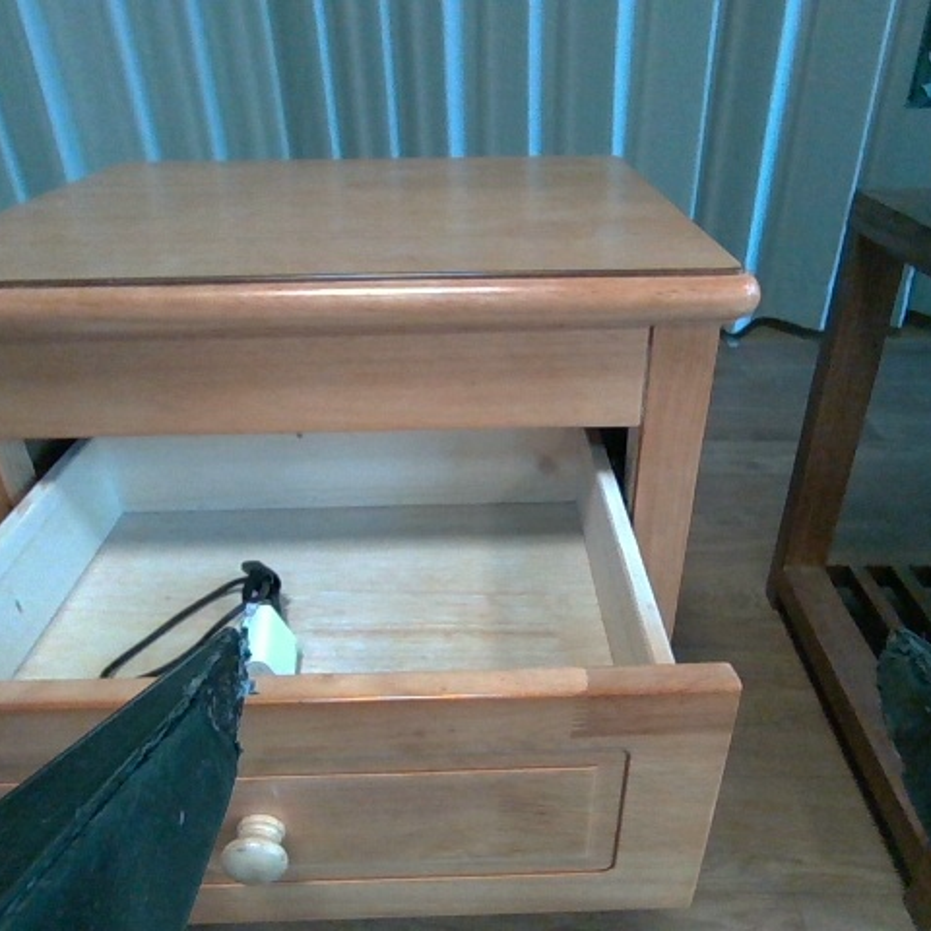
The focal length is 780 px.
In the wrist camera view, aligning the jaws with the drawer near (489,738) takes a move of 0.6 centimetres left and 16.1 centimetres down.
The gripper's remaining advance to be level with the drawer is 12.5 centimetres.
